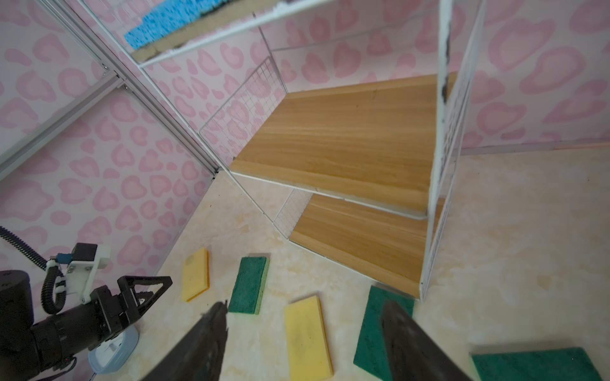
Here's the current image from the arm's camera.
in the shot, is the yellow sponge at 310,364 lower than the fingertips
yes
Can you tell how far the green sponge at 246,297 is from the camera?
46.3 cm
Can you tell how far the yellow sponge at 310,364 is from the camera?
34.7 cm
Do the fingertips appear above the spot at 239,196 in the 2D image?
no
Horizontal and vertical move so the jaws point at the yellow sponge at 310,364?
1.4 cm to the right, 30.4 cm down
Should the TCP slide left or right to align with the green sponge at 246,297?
left
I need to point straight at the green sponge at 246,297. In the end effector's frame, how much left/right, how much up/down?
11.9 cm to the left, 31.2 cm down
